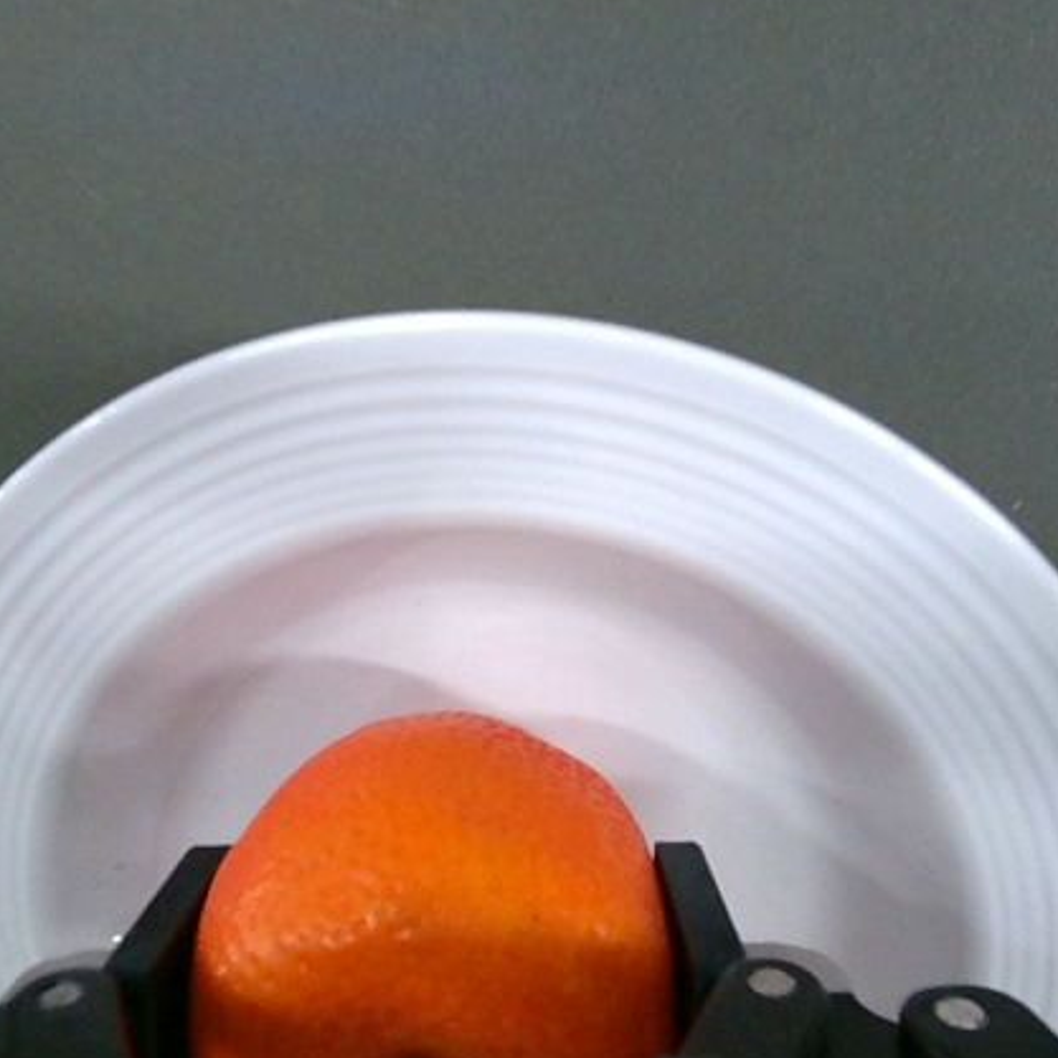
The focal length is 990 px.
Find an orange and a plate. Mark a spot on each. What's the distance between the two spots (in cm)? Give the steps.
Orange: pixel (432, 965), depth ≈ 12.1 cm
Plate: pixel (612, 539), depth ≈ 15.4 cm
Gap across the image ≈ 5.9 cm
Depth gap = 15.4 − 12.1 = 3.3 cm
Distance = √(gap across the image² + depth gap²) = √(5.9² + 3.3²) = 6.8 cm
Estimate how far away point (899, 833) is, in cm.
16.7
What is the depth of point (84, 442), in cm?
14.8
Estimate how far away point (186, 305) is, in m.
0.17
